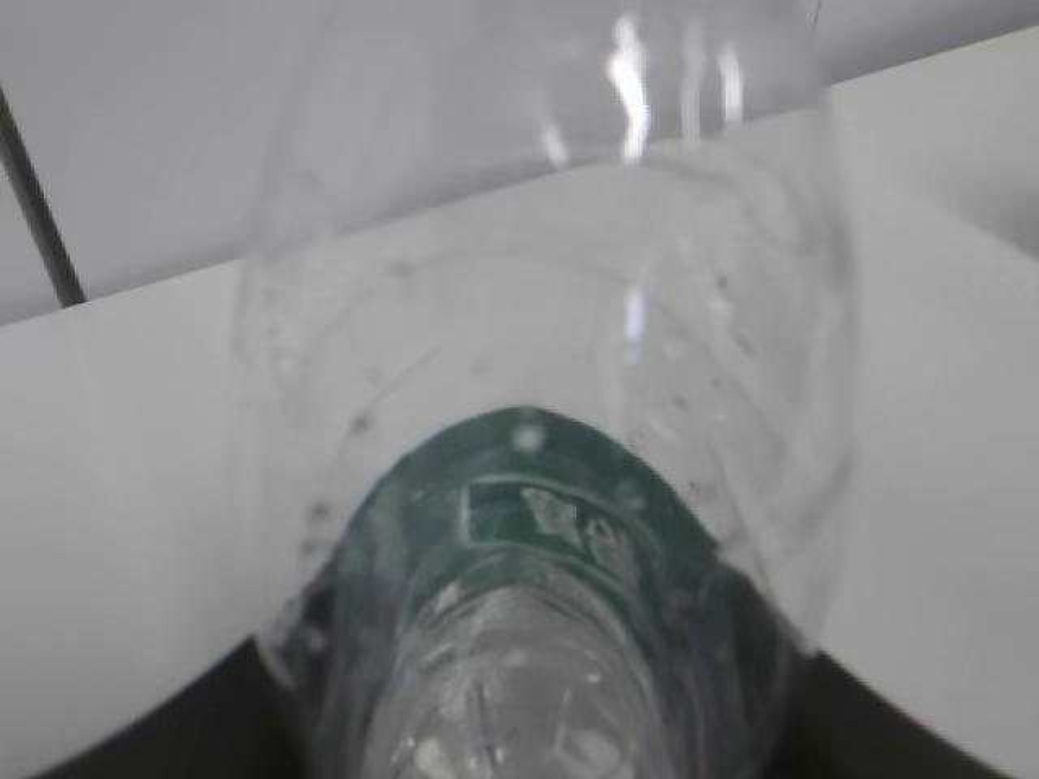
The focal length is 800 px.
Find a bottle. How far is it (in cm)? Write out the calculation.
Position in the image: (546, 317)
Edges: (245, 389), (851, 389)
Size in pixels = 851 - 245 = 606 px
Actual size ≈ 20.3 cm
Distance = focal length · actual size / size in pixels = 800 · 20.3 / 606 = 26.8 cm
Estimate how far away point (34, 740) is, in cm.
17.6
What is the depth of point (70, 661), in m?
0.190
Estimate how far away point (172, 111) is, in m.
0.271
